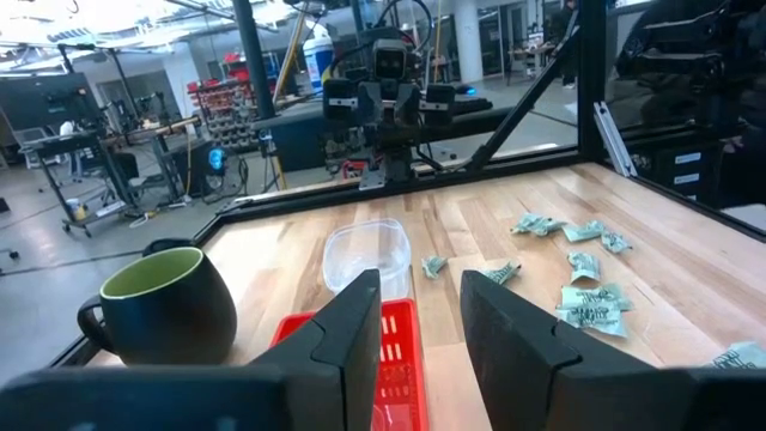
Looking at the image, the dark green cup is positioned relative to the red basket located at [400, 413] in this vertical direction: up.
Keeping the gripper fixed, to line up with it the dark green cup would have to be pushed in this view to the right.
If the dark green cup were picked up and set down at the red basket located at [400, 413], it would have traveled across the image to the right.
